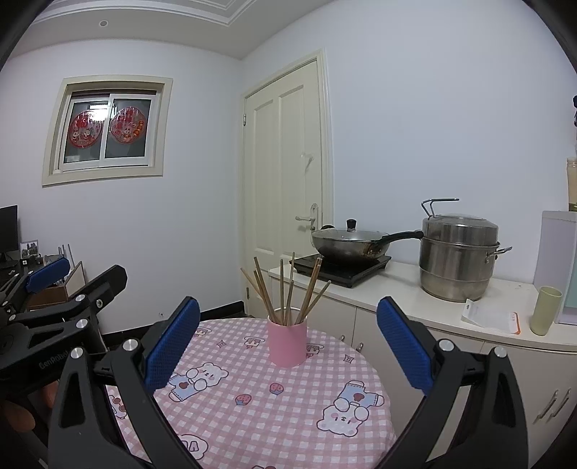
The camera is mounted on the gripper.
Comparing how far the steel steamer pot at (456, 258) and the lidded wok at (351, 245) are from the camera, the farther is the lidded wok.
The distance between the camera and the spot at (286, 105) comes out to 138.4 cm.
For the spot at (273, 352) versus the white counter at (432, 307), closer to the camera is the spot at (273, 352).
